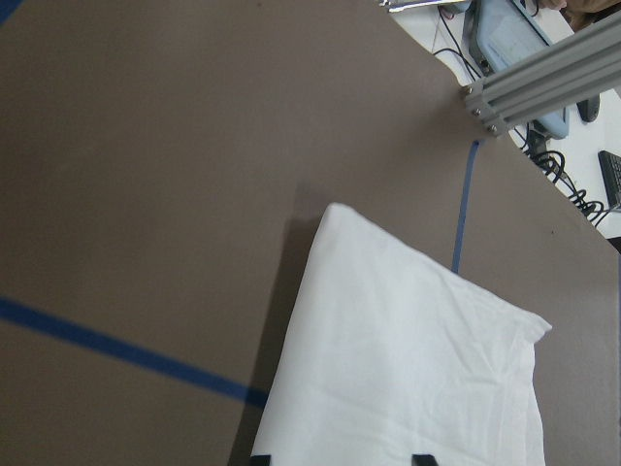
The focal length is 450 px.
proximity winner the surface at (317,402) vs the surface at (608,425) = the surface at (317,402)
depth of the surface at (164,91) = 290 millimeters
shallower of the surface at (100,119) and the surface at (415,451) = the surface at (100,119)
the surface at (319,140) depth = 364 millimeters
